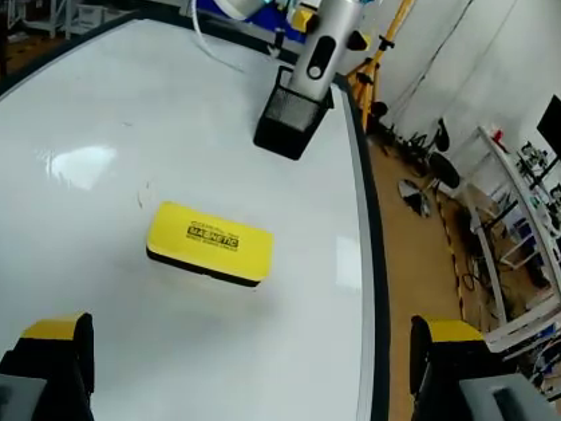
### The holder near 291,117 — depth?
In this image, the depth of the holder near 291,117 is roughly 345 mm.

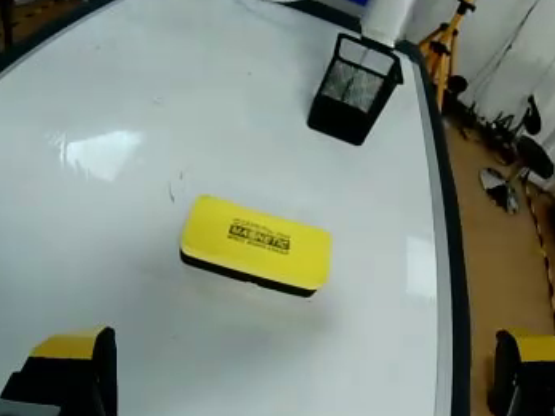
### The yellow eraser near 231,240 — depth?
In this image, the depth of the yellow eraser near 231,240 is roughly 235 mm.

